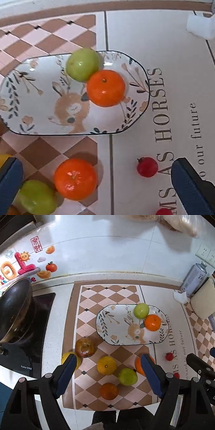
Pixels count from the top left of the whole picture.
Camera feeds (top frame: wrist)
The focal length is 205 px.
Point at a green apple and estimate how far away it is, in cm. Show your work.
Location: (83, 65)
Edge pixels: (69, 75), (96, 51)
Apparent size = sqrt((96 - 69)^2 + (75 - 51)^2) = 36 px
Real size: about 6.2 cm
Distance from the camera = focal length * real size / apparent size = 205 * 6.2 / 36 = 35.3 cm
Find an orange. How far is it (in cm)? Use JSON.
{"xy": [106, 88], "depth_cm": 31.6}
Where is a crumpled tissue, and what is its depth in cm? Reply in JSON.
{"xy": [205, 25], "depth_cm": 40.5}
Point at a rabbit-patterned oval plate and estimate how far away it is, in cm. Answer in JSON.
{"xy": [18, 84], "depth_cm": 39.2}
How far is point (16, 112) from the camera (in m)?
0.370
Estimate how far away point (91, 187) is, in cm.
28.1
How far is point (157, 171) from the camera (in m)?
0.309
